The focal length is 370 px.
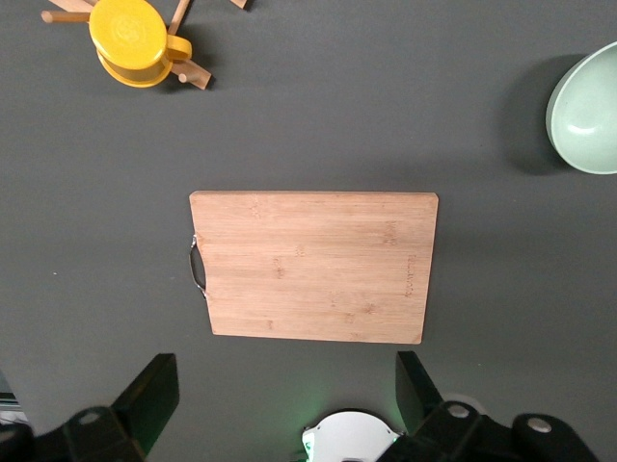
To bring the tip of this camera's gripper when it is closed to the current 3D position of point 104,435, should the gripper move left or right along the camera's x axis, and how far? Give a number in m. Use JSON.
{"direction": "left", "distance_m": 0.043}

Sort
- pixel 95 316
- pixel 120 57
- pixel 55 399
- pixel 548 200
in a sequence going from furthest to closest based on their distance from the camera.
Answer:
pixel 55 399, pixel 95 316, pixel 548 200, pixel 120 57

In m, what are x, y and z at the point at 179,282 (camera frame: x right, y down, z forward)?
(-0.205, 0.074, 0.581)

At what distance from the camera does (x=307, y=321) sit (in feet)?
1.885

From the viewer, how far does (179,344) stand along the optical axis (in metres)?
0.631

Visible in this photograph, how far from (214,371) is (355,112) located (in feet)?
1.593

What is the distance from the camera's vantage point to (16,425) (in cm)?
11.0

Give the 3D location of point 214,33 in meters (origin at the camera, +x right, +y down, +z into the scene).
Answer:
(-0.114, -0.238, 0.436)

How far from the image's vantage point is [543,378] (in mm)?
586

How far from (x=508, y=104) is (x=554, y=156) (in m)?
0.089

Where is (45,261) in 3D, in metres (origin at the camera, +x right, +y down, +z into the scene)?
(-0.424, 0.042, 0.591)

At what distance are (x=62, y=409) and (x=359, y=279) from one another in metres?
0.653

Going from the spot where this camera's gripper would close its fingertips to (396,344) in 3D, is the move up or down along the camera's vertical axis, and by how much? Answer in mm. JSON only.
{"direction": "down", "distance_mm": 109}

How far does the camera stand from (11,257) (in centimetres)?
59.5

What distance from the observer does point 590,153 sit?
421 mm

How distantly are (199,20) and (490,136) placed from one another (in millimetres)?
372

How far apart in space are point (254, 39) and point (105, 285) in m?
0.439

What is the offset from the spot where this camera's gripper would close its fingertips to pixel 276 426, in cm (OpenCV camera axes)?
(-5.5, 29.3, 52.3)

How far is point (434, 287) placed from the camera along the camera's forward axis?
0.541m

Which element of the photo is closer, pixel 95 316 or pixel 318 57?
pixel 318 57

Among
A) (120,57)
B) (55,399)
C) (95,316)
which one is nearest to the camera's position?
(120,57)

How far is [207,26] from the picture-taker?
1.423 ft

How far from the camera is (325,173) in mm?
490

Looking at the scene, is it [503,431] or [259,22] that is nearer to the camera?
[503,431]

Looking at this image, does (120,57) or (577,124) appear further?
(577,124)

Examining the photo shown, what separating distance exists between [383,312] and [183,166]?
13.84 inches

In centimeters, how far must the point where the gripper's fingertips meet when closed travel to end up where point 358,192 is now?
35.5
